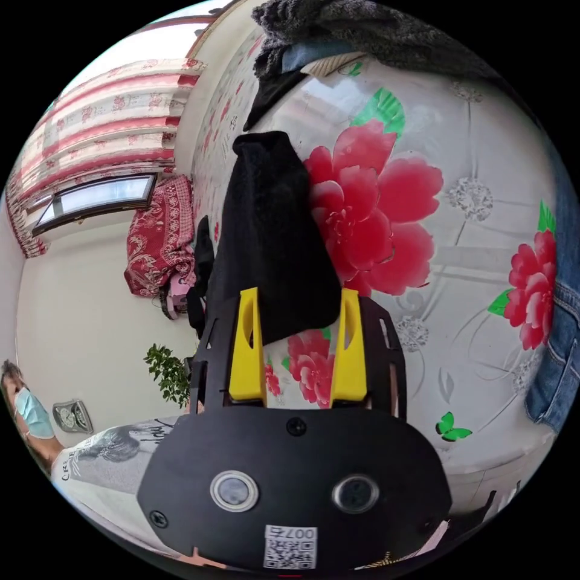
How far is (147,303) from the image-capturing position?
1.32m

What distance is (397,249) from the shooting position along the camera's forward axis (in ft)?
0.42

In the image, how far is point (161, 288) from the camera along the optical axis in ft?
3.87

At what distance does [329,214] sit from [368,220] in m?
0.05

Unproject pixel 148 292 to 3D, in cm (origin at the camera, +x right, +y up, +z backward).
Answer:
(-132.6, 2.7, -126.3)

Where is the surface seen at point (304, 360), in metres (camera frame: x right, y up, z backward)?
(0.023, -0.106, -0.264)

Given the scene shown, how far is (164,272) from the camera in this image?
3.583ft

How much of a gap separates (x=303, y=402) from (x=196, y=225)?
1370mm

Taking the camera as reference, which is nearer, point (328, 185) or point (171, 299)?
point (328, 185)

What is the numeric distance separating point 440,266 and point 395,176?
0.09 m

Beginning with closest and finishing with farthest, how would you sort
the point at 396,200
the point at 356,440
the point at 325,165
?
the point at 356,440
the point at 396,200
the point at 325,165

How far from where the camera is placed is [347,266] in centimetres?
17.5

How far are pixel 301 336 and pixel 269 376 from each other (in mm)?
178

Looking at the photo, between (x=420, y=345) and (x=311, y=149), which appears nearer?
(x=420, y=345)

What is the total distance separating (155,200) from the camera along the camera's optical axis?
1171 millimetres

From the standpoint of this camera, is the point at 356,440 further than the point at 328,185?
No

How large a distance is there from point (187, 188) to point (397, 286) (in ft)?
6.38

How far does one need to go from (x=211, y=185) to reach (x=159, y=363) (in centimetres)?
111.3

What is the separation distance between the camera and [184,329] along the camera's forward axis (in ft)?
4.66

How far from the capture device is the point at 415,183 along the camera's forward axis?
0.10 metres

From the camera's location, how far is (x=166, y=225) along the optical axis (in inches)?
45.74

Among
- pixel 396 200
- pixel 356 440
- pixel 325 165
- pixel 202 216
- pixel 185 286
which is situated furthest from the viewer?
pixel 185 286

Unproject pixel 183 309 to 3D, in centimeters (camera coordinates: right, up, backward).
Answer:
(-96.9, -12.7, -136.3)
